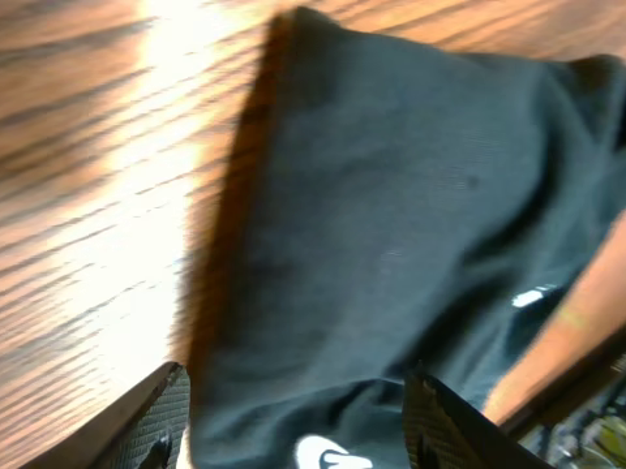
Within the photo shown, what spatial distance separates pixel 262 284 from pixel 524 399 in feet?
1.06

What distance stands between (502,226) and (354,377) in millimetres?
73

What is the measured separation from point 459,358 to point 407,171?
0.263ft

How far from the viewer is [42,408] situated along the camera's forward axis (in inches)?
5.25

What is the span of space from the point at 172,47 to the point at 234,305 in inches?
2.86

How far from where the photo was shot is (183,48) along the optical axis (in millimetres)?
107

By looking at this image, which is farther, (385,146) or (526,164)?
(526,164)

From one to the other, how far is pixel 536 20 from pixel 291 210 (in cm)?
13.0

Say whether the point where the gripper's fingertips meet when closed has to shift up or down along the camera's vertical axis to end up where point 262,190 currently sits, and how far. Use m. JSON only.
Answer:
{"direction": "up", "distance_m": 0.046}

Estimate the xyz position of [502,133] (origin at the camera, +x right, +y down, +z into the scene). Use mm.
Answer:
(57, -31, 129)

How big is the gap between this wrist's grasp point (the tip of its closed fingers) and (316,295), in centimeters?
3.1

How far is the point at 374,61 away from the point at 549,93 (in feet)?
0.25

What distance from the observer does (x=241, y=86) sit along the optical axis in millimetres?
119

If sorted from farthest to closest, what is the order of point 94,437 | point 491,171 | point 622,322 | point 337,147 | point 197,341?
point 622,322 → point 197,341 → point 491,171 → point 337,147 → point 94,437

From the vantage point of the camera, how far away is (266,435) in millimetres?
143

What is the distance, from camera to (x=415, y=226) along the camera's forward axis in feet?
0.41

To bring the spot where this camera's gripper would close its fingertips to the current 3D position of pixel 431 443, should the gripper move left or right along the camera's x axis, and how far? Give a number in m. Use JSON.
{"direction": "right", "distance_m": 0.026}

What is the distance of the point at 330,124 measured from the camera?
104 millimetres

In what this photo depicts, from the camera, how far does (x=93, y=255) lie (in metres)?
0.12

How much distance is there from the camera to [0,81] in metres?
0.09

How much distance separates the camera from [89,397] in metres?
0.14

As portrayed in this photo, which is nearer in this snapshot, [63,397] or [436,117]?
[436,117]

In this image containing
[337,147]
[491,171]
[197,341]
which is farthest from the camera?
[197,341]

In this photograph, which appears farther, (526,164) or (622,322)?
(622,322)

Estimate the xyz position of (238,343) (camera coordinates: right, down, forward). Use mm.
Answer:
(-22, 33, 126)

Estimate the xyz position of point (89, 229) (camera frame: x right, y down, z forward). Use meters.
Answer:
(-0.062, -0.001, 0.115)

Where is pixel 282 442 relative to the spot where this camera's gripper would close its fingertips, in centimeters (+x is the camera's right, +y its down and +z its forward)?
(-0.7, 3.9, 5.3)
